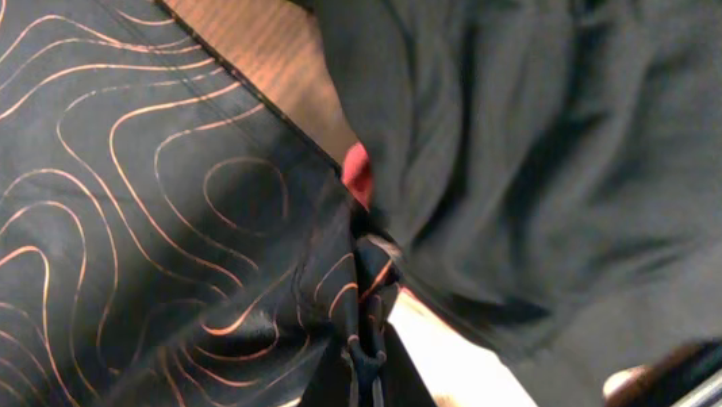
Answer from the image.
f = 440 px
* **lens-to-point at (308, 0) distance:** 19 centimetres
* **the point at (514, 222) → the point at (427, 237) length:** 4 centimetres
* **the point at (680, 48) camera range:** 19 centimetres
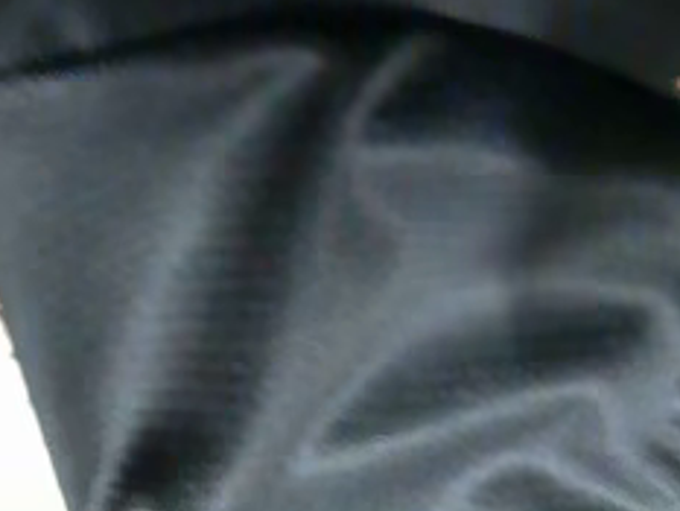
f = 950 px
* **lens-to-point at (56, 173) distance:** 10 centimetres
* **the point at (392, 162) → the point at (623, 153) length:** 3 centimetres
* **the point at (628, 208) camera range:** 12 centimetres
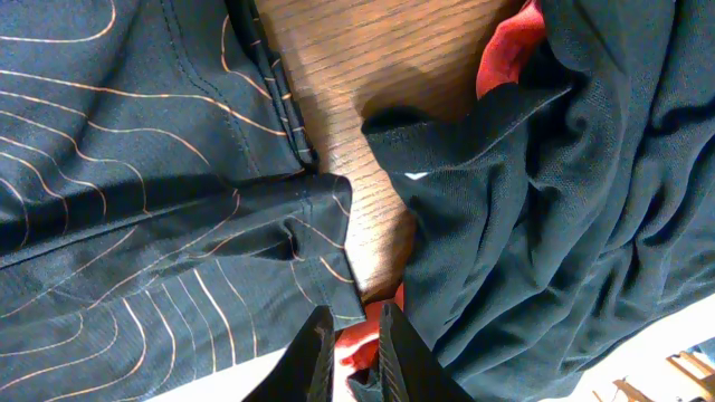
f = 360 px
* **lens-to-point at (314, 61) distance:** 14 centimetres
* **the point at (84, 267) → the point at (348, 360) length:** 15 centimetres
* **the point at (84, 267) camera range:** 15 centimetres
